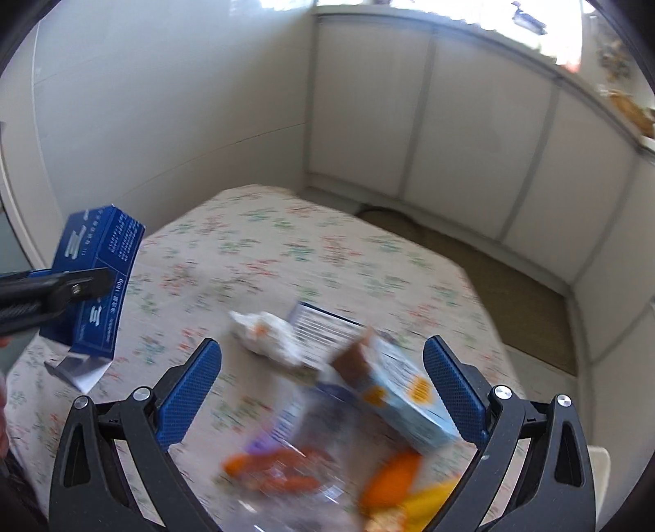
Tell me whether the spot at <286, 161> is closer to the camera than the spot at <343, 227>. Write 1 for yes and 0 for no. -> 0
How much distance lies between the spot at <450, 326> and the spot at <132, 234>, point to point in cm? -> ~32.9cm
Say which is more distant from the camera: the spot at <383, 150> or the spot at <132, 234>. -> The spot at <383, 150>
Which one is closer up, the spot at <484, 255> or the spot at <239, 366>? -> The spot at <239, 366>
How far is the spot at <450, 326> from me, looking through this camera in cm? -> ~26.5cm
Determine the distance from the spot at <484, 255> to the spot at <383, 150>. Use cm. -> ~52.7cm
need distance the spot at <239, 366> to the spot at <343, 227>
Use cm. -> ~23.7cm
